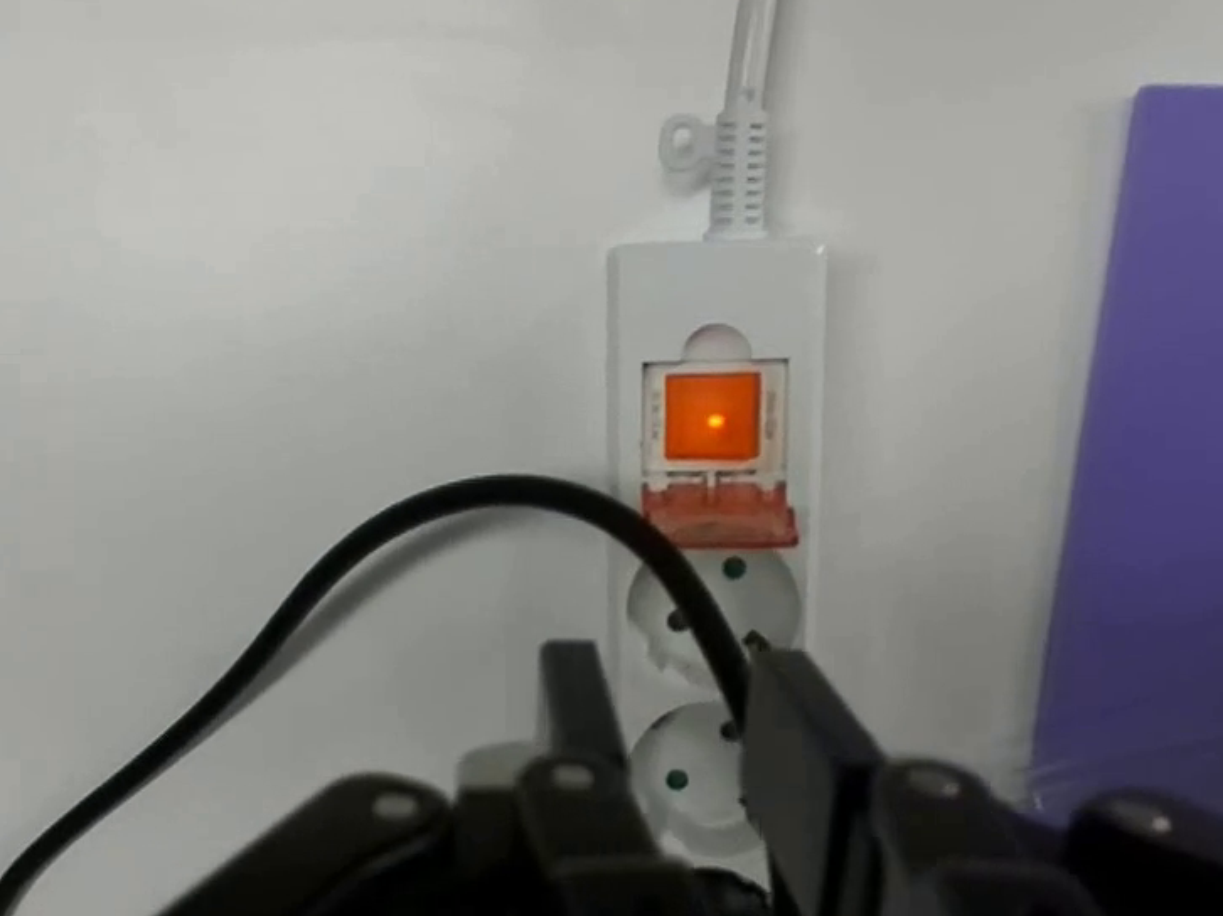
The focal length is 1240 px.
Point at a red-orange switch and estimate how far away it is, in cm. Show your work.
Position in the image: (710, 401)
Edges: (666, 416), (758, 416)
Apparent span = 758 - 666 = 92 px
Real span: about 2.1 cm
Distance from the camera = focal length * real span / apparent span = 1240 * 2.1 / 92 = 28.3 cm
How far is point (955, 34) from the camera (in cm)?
29.4
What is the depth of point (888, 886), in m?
0.126
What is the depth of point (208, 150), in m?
0.320
